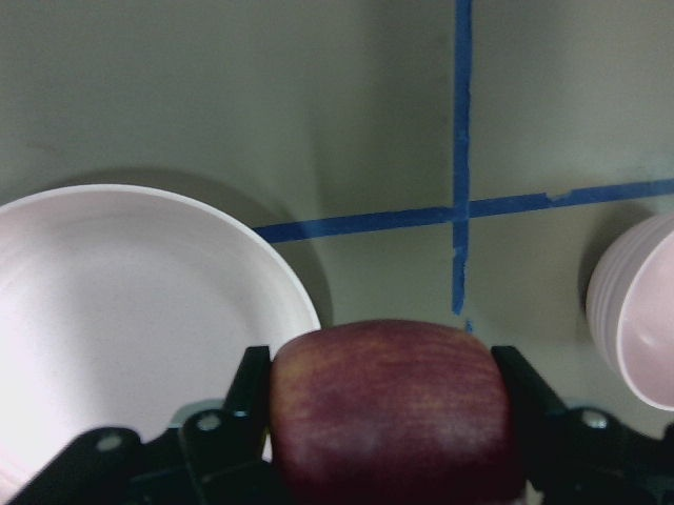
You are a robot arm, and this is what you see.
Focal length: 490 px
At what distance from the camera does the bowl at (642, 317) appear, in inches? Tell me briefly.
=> I'd estimate 12.7 in.
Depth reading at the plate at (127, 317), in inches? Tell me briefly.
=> The camera is 9.7 in from the plate at (127, 317).
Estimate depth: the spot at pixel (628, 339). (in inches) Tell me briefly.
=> Depth: 12.4 in.
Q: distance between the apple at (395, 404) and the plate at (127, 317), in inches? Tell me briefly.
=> About 6.8 in.
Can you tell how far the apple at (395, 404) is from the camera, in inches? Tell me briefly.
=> The camera is 4.9 in from the apple at (395, 404).
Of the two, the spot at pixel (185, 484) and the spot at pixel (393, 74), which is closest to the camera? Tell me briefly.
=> The spot at pixel (185, 484) is the nearer one.
